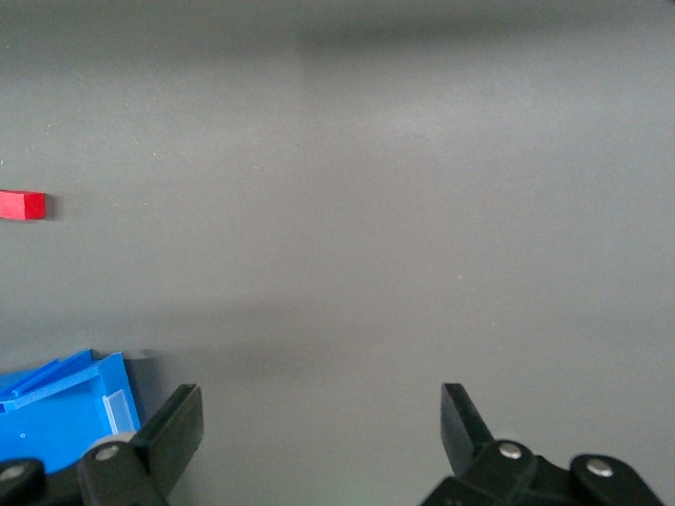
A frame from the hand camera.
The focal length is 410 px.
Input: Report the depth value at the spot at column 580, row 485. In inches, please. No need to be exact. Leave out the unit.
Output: 4
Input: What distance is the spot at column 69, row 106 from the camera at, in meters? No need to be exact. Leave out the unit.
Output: 0.55
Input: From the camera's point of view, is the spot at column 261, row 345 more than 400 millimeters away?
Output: Yes.
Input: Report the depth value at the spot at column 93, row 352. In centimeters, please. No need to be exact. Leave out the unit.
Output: 61
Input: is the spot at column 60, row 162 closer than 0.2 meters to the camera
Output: No.
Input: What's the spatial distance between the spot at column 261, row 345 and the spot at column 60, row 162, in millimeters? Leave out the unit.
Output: 382
